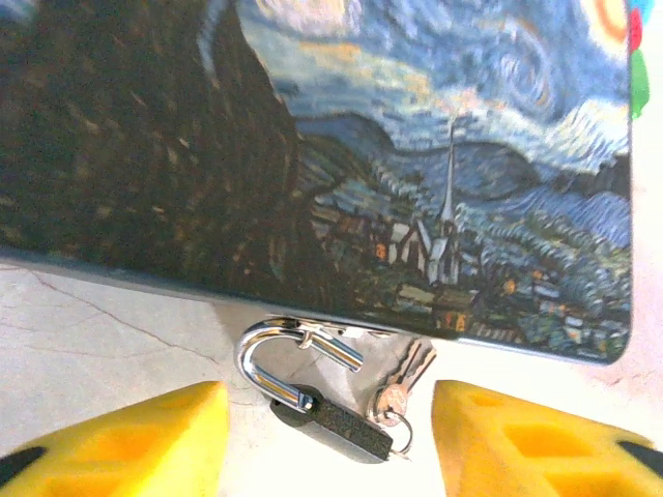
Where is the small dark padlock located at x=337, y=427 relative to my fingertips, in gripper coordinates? 0.002 m right, 0.021 m down, 0.012 m forward
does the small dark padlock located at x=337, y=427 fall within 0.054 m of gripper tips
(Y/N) Y
